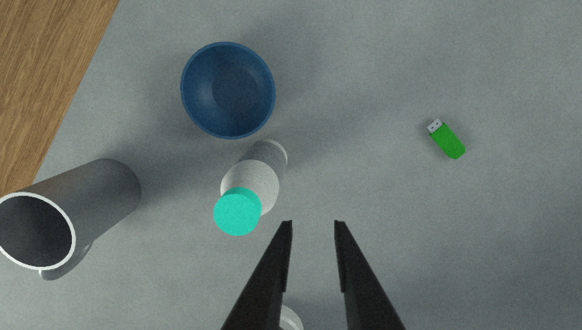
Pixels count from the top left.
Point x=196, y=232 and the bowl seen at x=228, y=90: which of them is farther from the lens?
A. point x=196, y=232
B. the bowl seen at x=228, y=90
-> A
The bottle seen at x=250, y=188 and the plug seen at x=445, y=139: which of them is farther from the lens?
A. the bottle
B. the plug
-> B
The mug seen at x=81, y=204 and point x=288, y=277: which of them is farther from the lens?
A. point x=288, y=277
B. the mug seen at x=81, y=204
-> A
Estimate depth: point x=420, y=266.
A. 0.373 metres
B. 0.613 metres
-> A
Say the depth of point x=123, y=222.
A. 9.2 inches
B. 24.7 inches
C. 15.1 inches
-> C
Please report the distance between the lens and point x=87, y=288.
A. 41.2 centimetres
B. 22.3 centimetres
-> A
